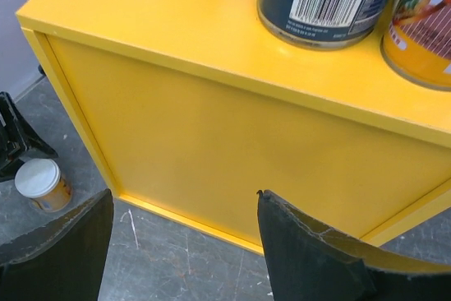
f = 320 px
Q1. To get the short white-lidded can at [41, 182] sliding away from the orange can at [416, 39], which side of it do I hit, left or right, camera view?
1. right 2. left
A1. 1

Q2. In Hebrew reading order, which of the short white-lidded can at [41, 182] or the orange can at [416, 39] would be read first?
1. the orange can 2. the short white-lidded can
A2. 1

Q3. If the photo were rotated 360 degrees, which side would the blue-labelled tin at [320, 6] end up on, right or left?
1. left 2. right
A3. 2

